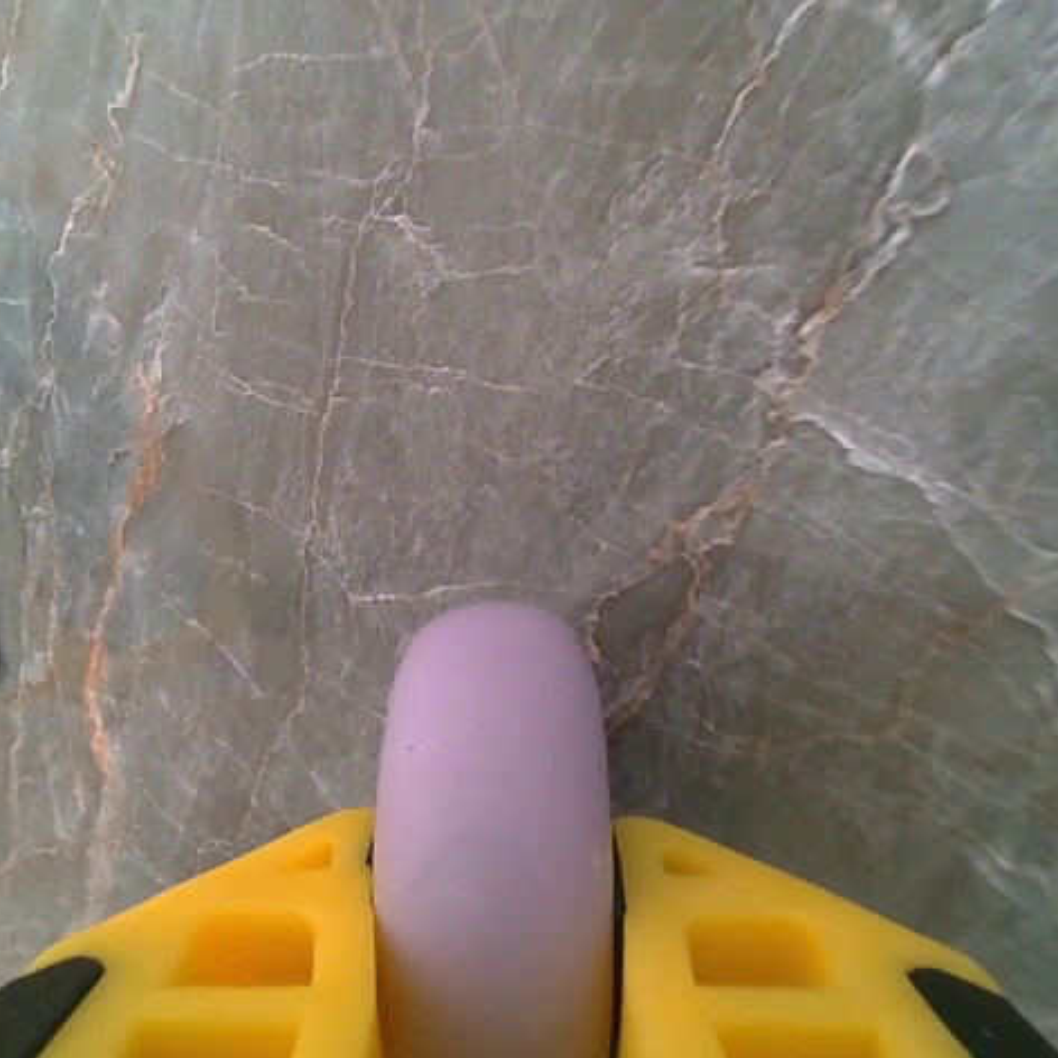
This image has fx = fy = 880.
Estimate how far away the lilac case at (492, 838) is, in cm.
7.1
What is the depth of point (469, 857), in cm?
6.5
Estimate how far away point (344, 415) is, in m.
0.131
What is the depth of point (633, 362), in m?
0.102
